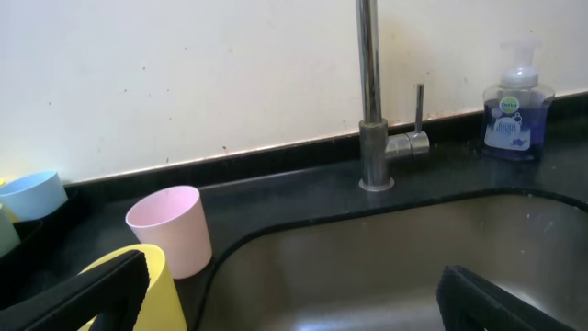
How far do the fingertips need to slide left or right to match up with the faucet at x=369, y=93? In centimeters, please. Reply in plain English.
The left/right gap between the gripper fingers and the faucet at x=369, y=93 measures 9.1 centimeters to the right.

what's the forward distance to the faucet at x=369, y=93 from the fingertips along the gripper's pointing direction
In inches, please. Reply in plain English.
Along the tool axis, the faucet at x=369, y=93 sits beyond the tool tip by 12.1 inches.

